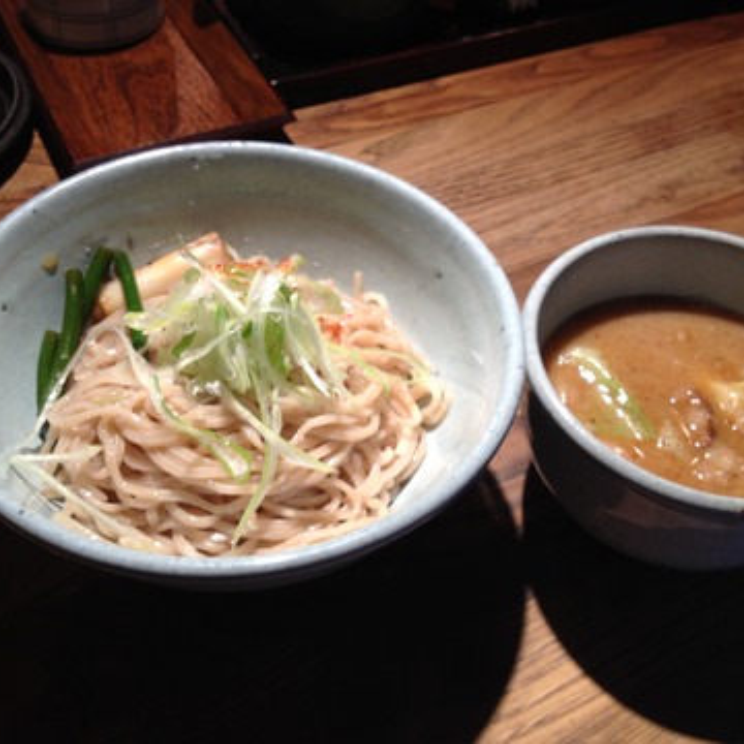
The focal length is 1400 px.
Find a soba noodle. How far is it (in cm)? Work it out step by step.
Location: (236, 432)
Opposite edges: (21, 466), (447, 395)
Apparent span = sqrt((447 - 21)^2 + (466 - 395)^2) = 432 px
Actual span: about 15.3 cm
Distance = focal length * actual span / apparent span = 1400 * 15.3 / 432 = 49.6 cm
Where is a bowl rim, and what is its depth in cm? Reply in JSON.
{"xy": [685, 490], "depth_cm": 45.5}
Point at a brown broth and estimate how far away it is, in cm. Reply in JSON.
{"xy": [699, 397], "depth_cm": 52.0}
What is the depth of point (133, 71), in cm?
67.4
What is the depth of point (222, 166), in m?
0.543
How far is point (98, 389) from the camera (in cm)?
50.3
